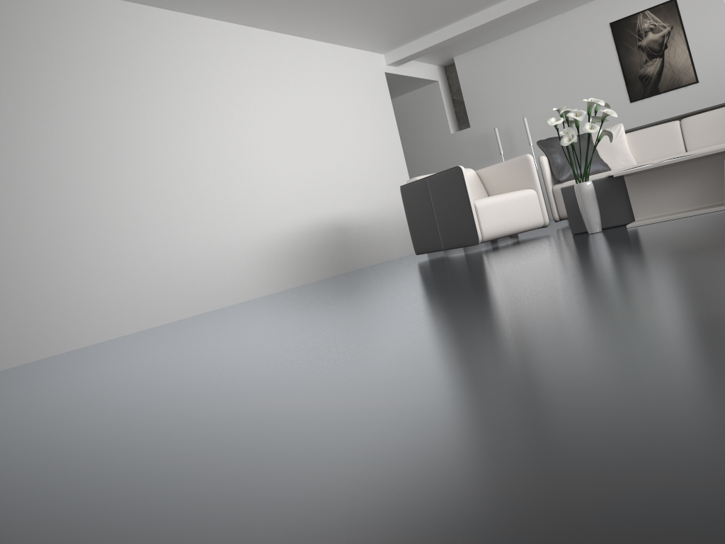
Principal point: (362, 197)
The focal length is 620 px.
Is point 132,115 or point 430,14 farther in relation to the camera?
point 430,14

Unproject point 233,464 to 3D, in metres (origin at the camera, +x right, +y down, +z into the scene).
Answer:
(-0.17, 0.36, 0.84)

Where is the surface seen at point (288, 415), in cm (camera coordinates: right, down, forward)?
(-12, 36, 103)

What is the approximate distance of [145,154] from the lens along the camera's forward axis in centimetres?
470

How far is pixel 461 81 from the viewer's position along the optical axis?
8.70m

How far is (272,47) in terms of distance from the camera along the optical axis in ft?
20.2

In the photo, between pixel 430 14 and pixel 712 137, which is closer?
pixel 712 137

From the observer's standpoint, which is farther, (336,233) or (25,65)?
(336,233)

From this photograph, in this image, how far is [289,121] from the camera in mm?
6109

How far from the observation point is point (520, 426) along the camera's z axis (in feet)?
2.41

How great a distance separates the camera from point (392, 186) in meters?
7.32

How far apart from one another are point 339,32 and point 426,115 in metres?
2.71

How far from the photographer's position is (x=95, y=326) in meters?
4.09

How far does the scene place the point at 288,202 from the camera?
5.83 m

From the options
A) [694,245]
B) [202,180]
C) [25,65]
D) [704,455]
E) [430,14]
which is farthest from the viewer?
[430,14]

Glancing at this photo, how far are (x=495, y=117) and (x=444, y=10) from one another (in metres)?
2.14

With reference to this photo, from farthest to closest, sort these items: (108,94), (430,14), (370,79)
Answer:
(370,79)
(430,14)
(108,94)

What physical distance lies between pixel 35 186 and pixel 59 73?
33.3 inches

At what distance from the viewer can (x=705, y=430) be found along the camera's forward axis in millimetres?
605

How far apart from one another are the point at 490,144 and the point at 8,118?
19.9 ft

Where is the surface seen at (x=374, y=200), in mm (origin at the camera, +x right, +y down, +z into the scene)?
(138, 41, 6964)

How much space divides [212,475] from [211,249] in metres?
4.30

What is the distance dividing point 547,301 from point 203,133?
4.10 m
